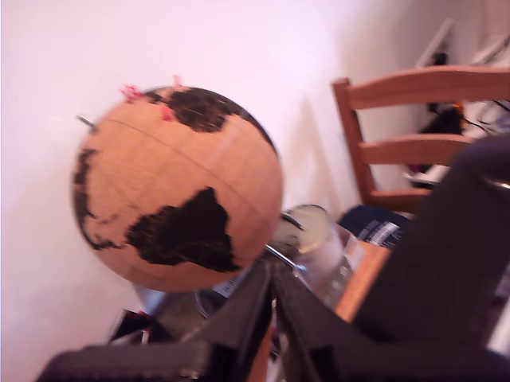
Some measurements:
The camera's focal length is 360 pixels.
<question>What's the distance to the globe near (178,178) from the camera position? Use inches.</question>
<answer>Around 12.8 inches.</answer>
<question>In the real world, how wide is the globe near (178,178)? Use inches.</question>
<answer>Something like 8.4 inches.</answer>
